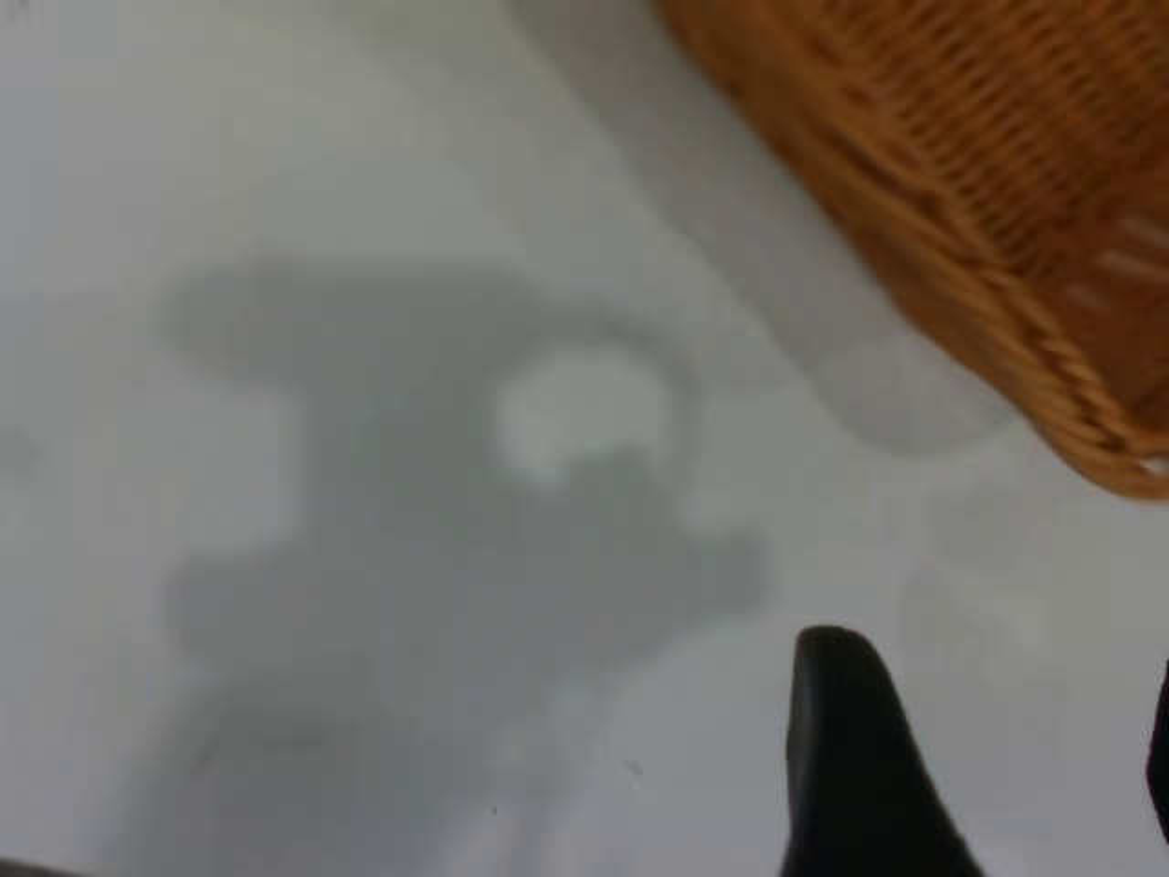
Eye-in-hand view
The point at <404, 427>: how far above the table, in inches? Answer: Its height is 0 inches.
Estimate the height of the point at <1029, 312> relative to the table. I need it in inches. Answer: Its height is 4 inches.
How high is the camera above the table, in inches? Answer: The camera is at 12 inches.
